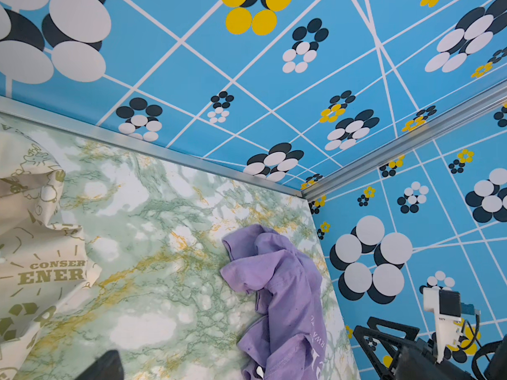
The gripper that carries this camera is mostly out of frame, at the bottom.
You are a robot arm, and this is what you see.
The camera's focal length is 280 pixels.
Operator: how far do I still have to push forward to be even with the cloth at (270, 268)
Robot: Looks like 33.8 centimeters.
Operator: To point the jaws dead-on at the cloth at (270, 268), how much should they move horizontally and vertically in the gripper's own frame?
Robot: Go 2.7 centimeters to the right and 23.6 centimeters down.
